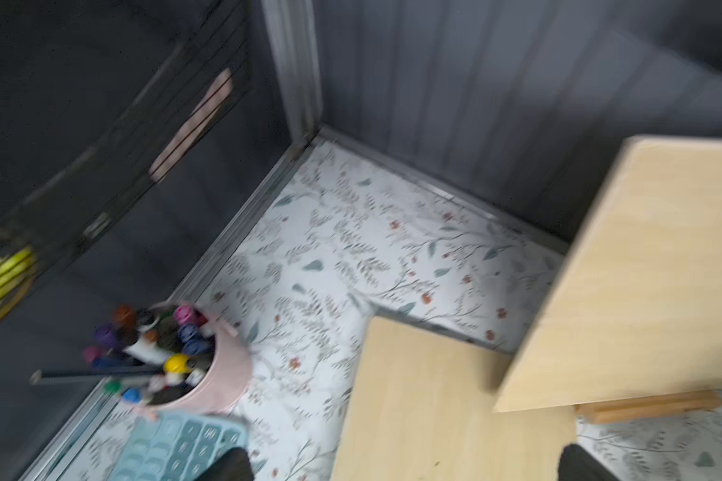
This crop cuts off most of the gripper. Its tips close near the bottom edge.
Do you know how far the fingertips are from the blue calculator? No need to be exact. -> 15 inches.
